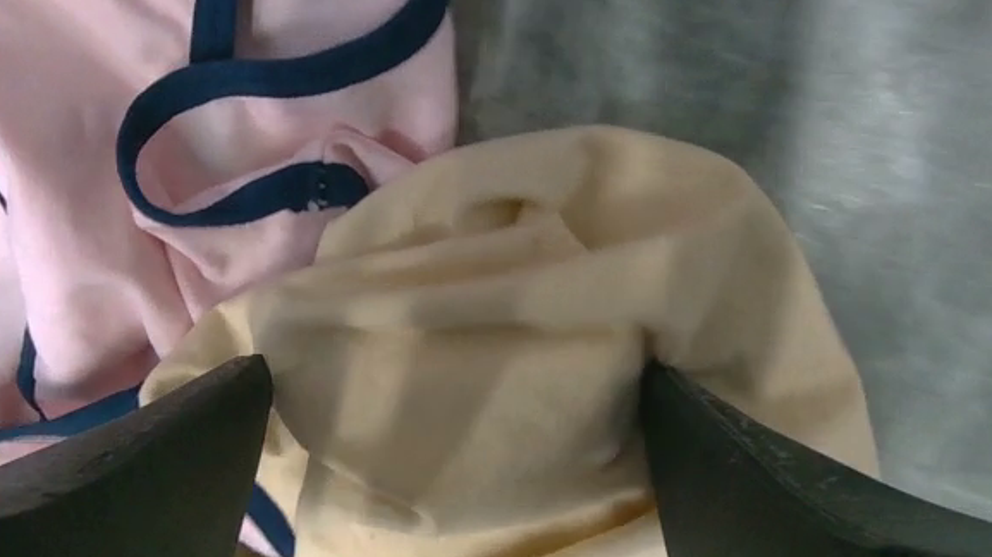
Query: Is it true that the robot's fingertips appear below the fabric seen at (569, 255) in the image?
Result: Yes.
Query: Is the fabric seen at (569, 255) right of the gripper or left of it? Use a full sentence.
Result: To reach the fabric seen at (569, 255), the hand has to go right.
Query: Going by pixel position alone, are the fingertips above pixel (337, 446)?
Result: Yes.
